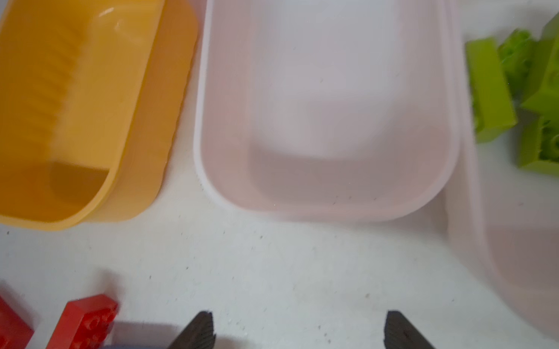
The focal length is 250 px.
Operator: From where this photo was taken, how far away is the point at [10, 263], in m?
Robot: Maybe 0.270 meters.
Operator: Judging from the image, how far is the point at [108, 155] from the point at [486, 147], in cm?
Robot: It comes to 34.3 centimeters.
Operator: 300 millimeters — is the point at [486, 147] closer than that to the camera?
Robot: yes
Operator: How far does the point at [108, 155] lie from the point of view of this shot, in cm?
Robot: 26.9 centimeters from the camera.
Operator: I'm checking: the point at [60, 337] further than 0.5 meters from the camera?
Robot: no
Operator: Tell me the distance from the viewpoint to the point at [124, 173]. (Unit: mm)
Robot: It's 194 millimeters away.
